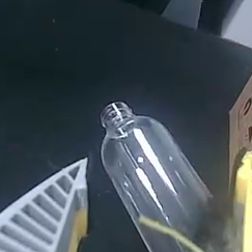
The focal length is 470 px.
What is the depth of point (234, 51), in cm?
44.5
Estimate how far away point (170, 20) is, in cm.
44.8
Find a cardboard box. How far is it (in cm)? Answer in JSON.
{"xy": [250, 129], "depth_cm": 30.0}
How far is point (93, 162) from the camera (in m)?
0.28
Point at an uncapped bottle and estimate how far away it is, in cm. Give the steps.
Pixel: (158, 205)
Edge pixels: (128, 212), (197, 175)
Apparent size = sqrt((197 - 128)^2 + (212 - 175)^2) = 78 px
Actual size ≈ 4.1 cm
Depth = focal length * actual size / apparent size = 470 * 4.1 / 78 = 24.7 cm
